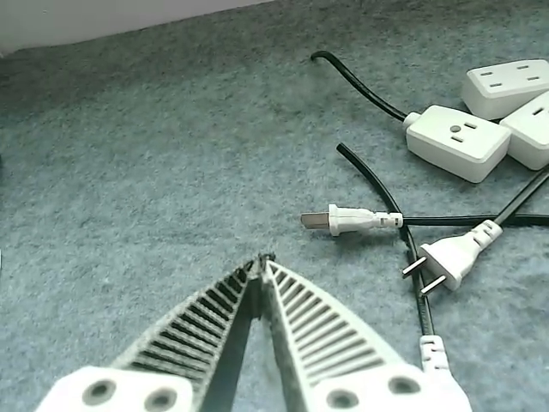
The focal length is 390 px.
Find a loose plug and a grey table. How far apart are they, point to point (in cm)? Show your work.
Loose plug: pixel (352, 222), depth ≈ 20.2 cm
Grey table: pixel (129, 171), depth ≈ 30.2 cm
Gap in the image plane ≈ 15.8 cm
Depth gap = 30.2 - 20.2 = 10.0 cm
Straight-line distance = sqrt(gap in the image plane^2 + depth gap^2) = sqrt(15.8^2 + 10.0^2) = 18.7 cm
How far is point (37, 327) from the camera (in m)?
0.235
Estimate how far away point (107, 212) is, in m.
0.280
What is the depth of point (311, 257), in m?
0.214
